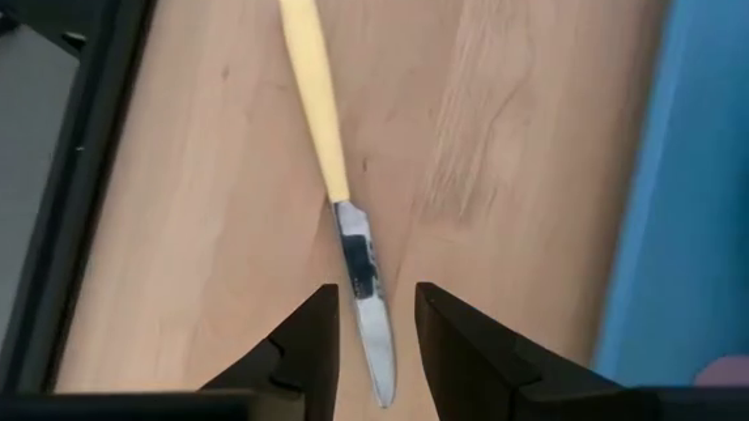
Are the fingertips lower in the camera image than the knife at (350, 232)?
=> Yes
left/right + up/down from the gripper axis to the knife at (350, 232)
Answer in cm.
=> Left: 0.2 cm and down: 2.2 cm
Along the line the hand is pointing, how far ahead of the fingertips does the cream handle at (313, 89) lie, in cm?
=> 12.8 cm
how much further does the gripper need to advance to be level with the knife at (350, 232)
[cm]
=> 10.4 cm
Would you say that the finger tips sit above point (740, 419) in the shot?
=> Yes
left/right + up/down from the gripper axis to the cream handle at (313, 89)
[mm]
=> Left: 21 mm and up: 46 mm
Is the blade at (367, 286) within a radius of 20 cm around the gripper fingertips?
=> Yes
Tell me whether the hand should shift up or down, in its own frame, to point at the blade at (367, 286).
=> Down
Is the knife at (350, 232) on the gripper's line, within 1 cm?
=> No
